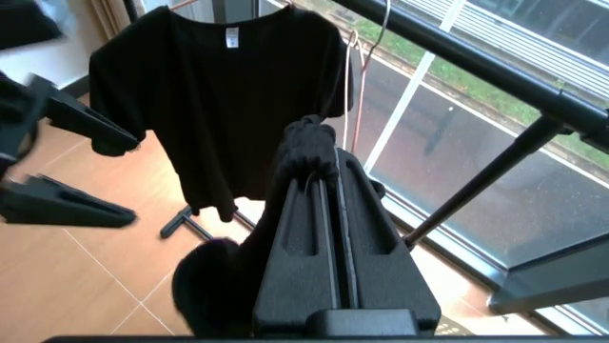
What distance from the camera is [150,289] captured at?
1221 millimetres

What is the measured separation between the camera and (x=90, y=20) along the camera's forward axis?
55.14 inches

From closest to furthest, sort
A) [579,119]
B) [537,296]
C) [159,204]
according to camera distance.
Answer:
[579,119] < [537,296] < [159,204]

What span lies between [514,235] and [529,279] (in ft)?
0.541

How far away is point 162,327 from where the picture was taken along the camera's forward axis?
1.156 metres

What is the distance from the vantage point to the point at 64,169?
142.9 cm

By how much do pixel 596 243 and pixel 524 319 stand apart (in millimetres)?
519

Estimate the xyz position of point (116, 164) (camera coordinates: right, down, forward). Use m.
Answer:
(-0.897, -0.050, 1.464)

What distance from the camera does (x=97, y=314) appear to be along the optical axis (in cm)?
115.8

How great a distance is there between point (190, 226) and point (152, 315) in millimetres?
376

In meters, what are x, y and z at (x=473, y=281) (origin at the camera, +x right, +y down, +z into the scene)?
(0.742, 0.464, 1.316)

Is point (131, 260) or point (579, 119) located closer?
point (579, 119)

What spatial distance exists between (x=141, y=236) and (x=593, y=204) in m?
1.624

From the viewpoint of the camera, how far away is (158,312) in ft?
3.876

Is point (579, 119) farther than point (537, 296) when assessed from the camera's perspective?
No

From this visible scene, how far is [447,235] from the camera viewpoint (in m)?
1.374

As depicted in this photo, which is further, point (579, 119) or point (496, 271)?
point (496, 271)

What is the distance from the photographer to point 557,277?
37.45 inches

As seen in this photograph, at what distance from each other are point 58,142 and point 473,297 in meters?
2.071

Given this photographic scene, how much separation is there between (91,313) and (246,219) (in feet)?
2.243

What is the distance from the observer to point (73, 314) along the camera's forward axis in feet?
3.769

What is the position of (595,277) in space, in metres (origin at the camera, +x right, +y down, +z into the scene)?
(0.803, 0.281, 0.825)

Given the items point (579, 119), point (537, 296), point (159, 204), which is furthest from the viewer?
point (159, 204)
